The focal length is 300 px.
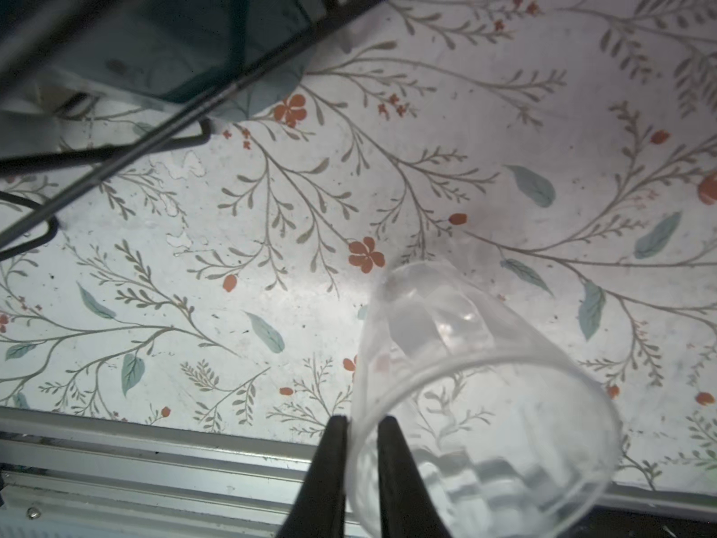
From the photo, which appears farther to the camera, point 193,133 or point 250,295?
point 250,295

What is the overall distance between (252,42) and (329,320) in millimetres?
123

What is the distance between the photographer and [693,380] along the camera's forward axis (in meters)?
0.15

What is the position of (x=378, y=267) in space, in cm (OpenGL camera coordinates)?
(1.1, 0.1, -15.5)

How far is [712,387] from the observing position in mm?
151

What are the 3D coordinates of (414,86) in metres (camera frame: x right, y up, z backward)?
(0.025, 0.075, -0.129)

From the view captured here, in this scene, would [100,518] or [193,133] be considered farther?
[100,518]

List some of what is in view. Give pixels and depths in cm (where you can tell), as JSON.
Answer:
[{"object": "floral table", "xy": [239, 279], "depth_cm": 16.8}, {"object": "dish rack", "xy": [123, 151]}, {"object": "small clear glass", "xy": [477, 396]}]

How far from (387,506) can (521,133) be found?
138 mm

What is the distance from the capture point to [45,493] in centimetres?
24.3

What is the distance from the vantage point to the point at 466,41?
0.400 ft

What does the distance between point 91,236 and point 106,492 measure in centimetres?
18.9

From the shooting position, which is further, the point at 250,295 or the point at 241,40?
the point at 250,295

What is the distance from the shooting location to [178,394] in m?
0.20

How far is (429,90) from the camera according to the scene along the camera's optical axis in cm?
12.9

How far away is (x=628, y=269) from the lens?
0.458ft

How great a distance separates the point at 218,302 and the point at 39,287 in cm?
11.6

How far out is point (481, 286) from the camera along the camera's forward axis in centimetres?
15.1
